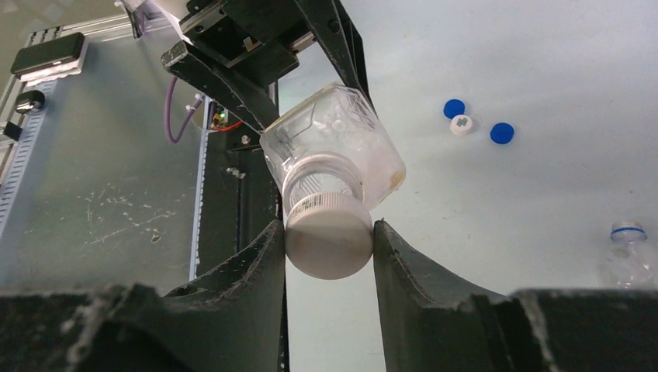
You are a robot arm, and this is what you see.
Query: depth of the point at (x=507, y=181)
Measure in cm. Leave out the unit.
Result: 44.9
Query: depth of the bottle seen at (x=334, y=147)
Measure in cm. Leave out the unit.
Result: 18.0
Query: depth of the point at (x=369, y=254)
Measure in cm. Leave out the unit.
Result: 13.9
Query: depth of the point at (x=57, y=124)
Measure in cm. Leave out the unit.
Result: 63.4
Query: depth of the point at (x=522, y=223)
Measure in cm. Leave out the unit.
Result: 42.3
